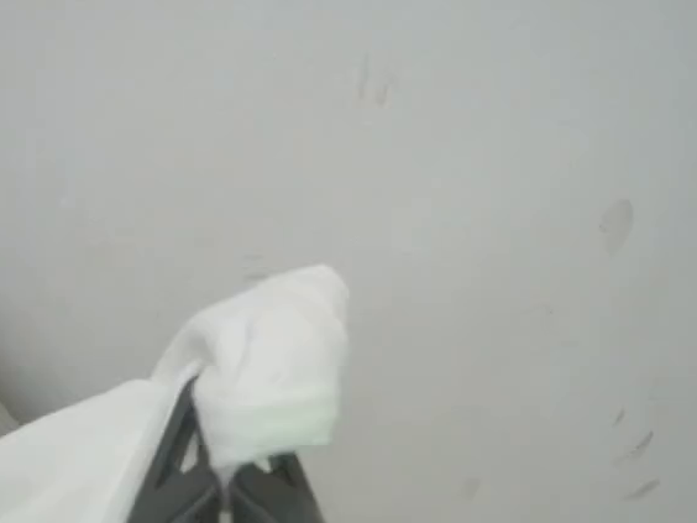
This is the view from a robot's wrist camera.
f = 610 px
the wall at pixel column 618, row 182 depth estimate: 8in
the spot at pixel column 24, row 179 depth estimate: 13in
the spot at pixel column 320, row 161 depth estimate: 10in
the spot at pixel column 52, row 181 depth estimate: 12in
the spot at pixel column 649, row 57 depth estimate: 8in
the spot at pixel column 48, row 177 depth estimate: 12in
